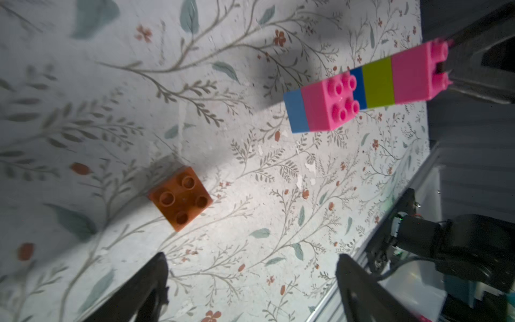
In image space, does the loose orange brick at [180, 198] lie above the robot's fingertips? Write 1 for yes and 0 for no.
1.
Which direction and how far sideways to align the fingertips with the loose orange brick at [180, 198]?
Left by 2.1 inches.
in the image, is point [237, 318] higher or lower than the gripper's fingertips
Lower.
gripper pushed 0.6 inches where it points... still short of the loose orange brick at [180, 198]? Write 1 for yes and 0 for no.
1
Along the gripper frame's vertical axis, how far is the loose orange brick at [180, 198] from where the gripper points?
Up by 0.4 inches.
